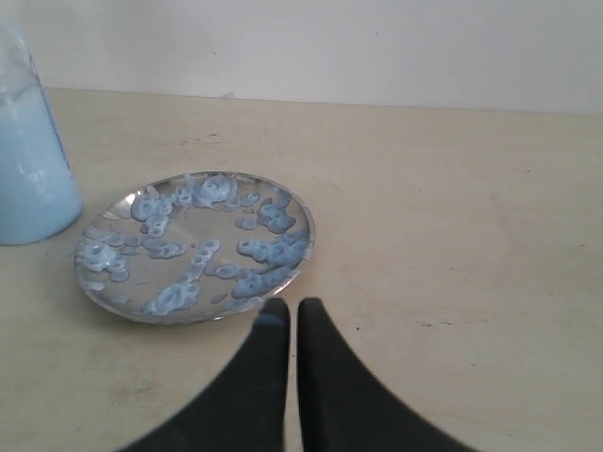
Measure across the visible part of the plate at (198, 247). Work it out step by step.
Actual span ≈ 19.0 cm
Edges: (75, 262), (314, 232)
Span in the image = √((314 - 75)² + (262 - 232)²) = 241 px
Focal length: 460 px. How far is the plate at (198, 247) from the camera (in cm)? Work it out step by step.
Depth = focal length × actual span / span in the image = 460 × 19.0 / 241 = 36.3 cm
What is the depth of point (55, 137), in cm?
39.9
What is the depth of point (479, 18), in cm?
57.6
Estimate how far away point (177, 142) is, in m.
0.574
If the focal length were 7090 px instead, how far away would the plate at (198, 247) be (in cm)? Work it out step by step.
Depth = focal length × actual span / span in the image = 7090 × 19.0 / 241 = 559.0 cm
